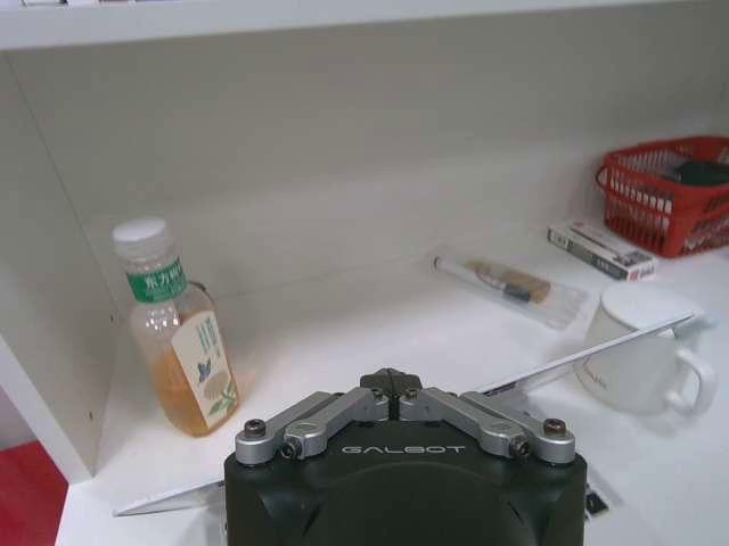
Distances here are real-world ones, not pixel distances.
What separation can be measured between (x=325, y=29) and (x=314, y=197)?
0.635ft

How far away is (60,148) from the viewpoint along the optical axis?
45.9cm

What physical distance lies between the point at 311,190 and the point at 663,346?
41.4 centimetres

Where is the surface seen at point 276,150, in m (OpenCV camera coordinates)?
(-0.108, -0.154, 0.534)

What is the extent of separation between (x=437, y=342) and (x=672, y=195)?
1.221ft

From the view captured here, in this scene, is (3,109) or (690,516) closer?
(690,516)

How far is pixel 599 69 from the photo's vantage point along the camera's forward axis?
2.051ft

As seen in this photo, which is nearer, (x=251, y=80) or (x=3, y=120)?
(x=3, y=120)

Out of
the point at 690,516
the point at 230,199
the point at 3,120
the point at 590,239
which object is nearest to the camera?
the point at 690,516

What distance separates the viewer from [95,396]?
1.418 ft

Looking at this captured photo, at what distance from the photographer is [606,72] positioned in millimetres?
630

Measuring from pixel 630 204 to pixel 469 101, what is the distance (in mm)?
284

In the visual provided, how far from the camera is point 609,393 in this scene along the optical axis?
415 mm

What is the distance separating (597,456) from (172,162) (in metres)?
0.518

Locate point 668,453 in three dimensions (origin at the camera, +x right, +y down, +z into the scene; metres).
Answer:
(0.257, 0.148, 0.379)

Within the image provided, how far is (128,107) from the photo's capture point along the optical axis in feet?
1.513

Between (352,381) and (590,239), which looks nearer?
(352,381)

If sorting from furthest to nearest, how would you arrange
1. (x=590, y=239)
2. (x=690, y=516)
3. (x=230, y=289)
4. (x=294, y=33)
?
(x=590, y=239), (x=230, y=289), (x=294, y=33), (x=690, y=516)

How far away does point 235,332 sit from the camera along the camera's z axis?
550 mm

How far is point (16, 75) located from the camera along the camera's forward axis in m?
0.417

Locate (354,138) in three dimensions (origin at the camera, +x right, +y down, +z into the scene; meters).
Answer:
(-0.015, -0.176, 0.559)

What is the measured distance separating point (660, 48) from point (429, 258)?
448 millimetres

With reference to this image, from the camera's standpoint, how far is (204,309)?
14.68 inches
